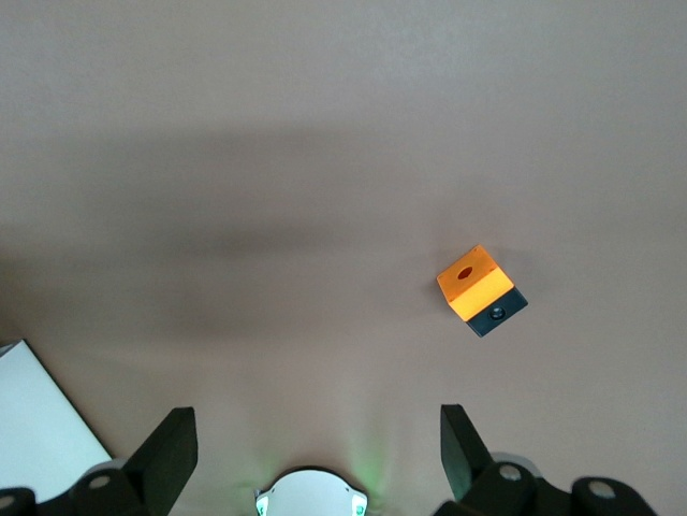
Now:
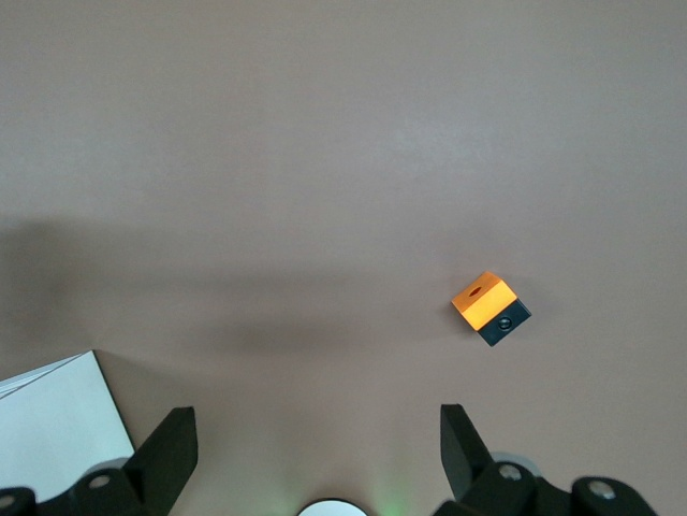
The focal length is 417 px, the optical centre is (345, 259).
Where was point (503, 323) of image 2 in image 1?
[496, 312]
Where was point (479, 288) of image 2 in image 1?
[469, 269]
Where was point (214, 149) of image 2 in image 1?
[133, 99]
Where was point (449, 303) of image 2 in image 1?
[434, 280]
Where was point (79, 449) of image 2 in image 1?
[26, 457]
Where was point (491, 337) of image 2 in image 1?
[480, 327]
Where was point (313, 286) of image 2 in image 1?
[277, 265]
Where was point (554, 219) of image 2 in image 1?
[562, 184]
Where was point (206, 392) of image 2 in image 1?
[166, 377]
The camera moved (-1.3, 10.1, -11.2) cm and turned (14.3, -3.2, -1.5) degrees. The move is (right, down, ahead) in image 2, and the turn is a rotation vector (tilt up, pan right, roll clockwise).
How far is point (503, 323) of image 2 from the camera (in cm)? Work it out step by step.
Match in image 1: (496, 312)
Lens distortion: small
Corrected for the turn = (496, 312) rotated by (-14.3, 3.2, 1.5) degrees = (532, 431)
Disparity in y = 431 - 323 = 108 px
Pixels from centre = 431 - 259 = 172 px
Depth = (focal length * move down - pixels from centre * move ahead) / disparity = (417 * 10.1 - 172 * (-11.2)) / 108 = (4211.7 - (-1926.4)) / 108 = 6138.1 / 108 = 56.8 cm
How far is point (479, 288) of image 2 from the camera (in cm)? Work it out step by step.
Match in image 1: (469, 269)
Lens distortion: small
Corrected for the turn = (469, 269) rotated by (-14.3, 3.2, 1.5) degrees = (499, 381)
Disparity in y = 381 - 288 = 93 px
Pixels from centre = 381 - 259 = 122 px
Depth = (focal length * move down - pixels from centre * move ahead) / disparity = (417 * 10.1 - 122 * (-11.2)) / 93 = (4211.7 - (-1366.4)) / 93 = 5578.1 / 93 = 60.0 cm
